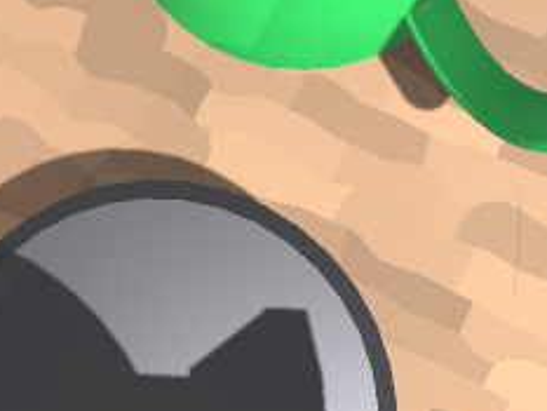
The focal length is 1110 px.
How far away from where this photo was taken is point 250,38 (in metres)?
0.22

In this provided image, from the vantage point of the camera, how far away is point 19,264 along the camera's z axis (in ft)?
0.63

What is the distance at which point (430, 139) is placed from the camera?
238 millimetres

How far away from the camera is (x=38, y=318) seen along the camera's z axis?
0.19 m

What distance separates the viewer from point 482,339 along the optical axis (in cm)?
23.4

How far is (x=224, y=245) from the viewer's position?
196 mm

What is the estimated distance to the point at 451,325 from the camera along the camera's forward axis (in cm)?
23.3

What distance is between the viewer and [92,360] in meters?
0.19
